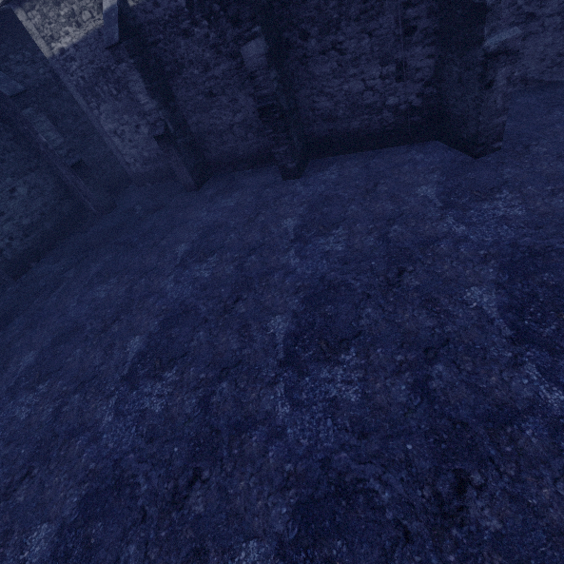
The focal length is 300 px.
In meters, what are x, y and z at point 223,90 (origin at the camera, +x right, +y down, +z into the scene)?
(-1.88, -6.07, 9.66)

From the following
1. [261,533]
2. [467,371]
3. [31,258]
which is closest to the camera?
[261,533]

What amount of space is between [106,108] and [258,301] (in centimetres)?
1103

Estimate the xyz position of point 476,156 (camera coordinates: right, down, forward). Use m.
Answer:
(4.61, -2.97, 7.28)

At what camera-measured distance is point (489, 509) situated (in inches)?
122

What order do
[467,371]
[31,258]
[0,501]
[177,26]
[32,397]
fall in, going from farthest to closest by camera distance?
[31,258] > [177,26] > [32,397] > [0,501] > [467,371]

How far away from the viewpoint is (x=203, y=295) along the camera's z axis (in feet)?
23.1

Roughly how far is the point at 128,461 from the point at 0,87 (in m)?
12.9

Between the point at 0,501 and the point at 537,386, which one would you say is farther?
the point at 0,501

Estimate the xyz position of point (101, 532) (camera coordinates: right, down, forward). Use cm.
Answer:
(-247, 342, 411)

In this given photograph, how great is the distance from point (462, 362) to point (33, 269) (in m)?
14.1

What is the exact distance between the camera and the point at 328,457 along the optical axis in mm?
3890

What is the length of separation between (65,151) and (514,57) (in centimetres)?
1407

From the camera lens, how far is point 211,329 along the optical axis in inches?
243

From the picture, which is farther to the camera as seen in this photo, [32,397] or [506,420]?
[32,397]

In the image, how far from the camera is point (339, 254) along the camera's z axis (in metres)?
6.53

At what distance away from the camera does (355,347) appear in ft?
15.9

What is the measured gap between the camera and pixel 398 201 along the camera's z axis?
23.5 ft

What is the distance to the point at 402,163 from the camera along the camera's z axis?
8.29 meters

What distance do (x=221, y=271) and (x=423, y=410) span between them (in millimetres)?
5225

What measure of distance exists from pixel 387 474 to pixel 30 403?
280 inches

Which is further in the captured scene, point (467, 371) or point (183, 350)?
point (183, 350)

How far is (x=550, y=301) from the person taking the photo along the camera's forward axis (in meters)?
4.40
